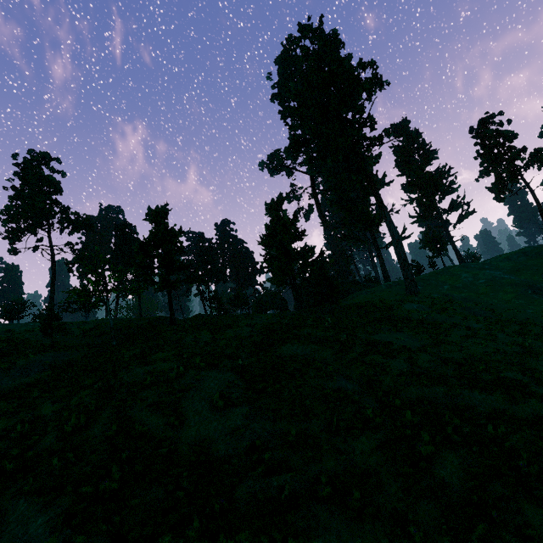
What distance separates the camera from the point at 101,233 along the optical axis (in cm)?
7094

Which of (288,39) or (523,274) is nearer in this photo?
(523,274)

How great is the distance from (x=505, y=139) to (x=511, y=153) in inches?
87.2

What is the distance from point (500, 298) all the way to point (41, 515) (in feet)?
139

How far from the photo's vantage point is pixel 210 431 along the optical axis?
930 cm

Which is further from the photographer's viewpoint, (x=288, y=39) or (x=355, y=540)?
(x=288, y=39)

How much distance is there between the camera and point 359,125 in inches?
1797

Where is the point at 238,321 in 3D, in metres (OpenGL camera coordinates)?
(-3.04, -4.69, -25.25)

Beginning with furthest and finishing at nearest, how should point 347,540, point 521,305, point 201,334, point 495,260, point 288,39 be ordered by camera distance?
point 288,39
point 495,260
point 521,305
point 201,334
point 347,540

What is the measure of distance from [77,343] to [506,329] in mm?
38469

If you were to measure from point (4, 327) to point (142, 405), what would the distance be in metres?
29.9

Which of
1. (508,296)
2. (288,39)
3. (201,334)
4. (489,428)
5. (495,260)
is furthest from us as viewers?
(288,39)

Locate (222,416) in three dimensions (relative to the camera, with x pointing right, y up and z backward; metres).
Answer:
(-1.77, -5.24, -9.84)

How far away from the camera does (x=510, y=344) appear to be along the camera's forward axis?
19.4 meters

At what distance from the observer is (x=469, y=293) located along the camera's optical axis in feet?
118

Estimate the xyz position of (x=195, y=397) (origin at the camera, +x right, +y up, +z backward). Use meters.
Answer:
(-3.11, -5.16, -11.12)

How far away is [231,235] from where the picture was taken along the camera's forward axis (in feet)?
229

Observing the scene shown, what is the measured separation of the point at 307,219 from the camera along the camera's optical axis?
66.8 meters

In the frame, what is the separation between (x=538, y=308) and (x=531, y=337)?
9962mm

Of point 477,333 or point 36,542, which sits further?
point 477,333

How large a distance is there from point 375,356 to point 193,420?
987 cm

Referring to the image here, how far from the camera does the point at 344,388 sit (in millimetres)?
11555

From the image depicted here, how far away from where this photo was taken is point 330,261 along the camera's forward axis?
3462cm
